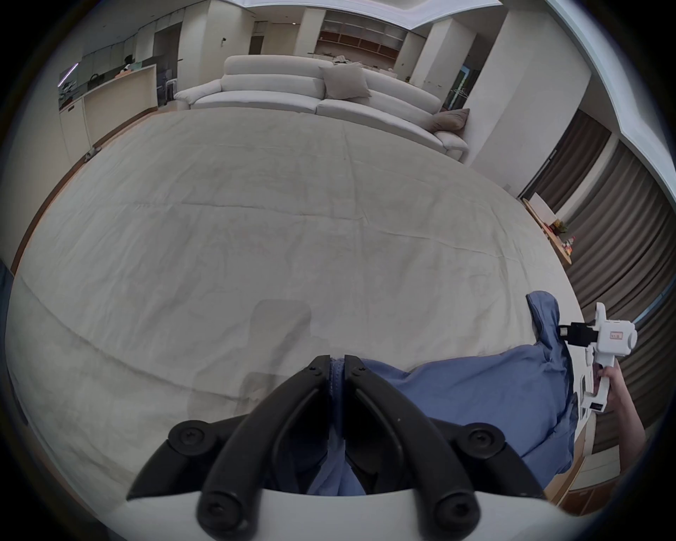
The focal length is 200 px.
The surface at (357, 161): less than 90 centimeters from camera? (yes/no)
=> Yes.
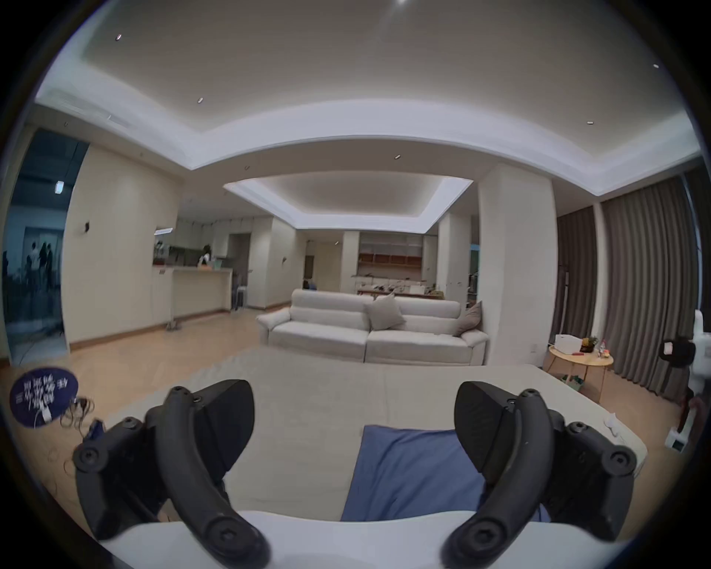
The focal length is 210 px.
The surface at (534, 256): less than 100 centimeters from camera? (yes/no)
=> No.
